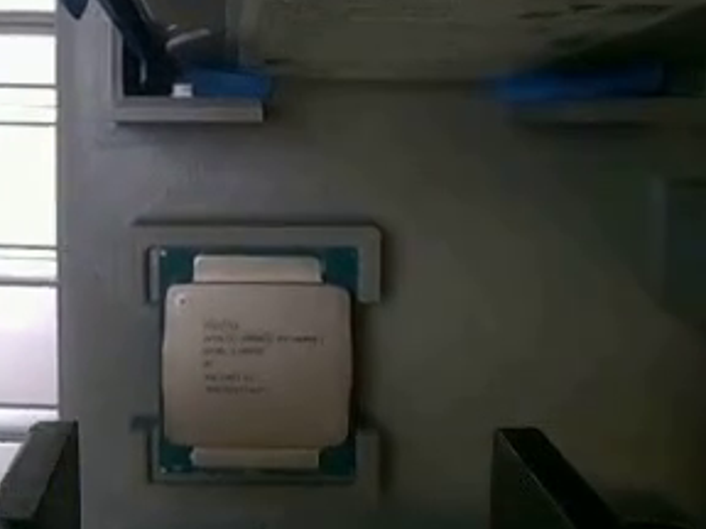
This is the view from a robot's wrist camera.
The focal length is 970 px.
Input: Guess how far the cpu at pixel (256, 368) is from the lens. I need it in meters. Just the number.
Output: 0.218
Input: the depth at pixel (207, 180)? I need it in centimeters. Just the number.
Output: 22.4
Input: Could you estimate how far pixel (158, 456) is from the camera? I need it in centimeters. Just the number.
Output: 22.1
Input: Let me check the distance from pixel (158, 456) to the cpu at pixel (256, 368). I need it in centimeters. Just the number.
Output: 3.1
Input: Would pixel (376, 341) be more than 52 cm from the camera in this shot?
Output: no
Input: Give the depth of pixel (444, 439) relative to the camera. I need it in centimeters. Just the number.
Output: 24.0
